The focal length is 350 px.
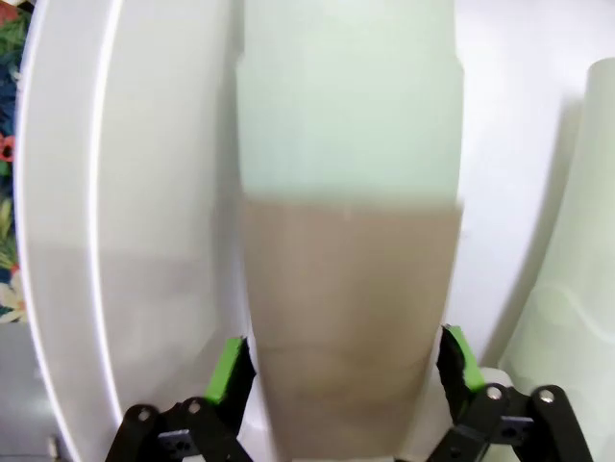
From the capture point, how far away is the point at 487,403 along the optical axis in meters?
0.080

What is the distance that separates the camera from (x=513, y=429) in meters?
0.082

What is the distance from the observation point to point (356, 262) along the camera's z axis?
101mm

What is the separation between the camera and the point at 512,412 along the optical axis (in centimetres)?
8.1

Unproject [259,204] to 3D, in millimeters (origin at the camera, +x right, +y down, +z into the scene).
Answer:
(-13, -9, 96)

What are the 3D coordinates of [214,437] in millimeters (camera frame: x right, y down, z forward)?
(-25, 53, 79)

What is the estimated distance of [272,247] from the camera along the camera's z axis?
0.321 feet

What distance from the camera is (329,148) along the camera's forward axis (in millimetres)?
97

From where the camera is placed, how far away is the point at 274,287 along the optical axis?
0.332 ft

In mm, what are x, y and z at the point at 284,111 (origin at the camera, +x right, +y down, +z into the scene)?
(-7, -36, 95)

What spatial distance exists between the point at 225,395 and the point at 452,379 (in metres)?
0.077

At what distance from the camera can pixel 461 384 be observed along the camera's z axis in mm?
98

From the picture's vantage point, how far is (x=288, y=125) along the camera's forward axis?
96 mm
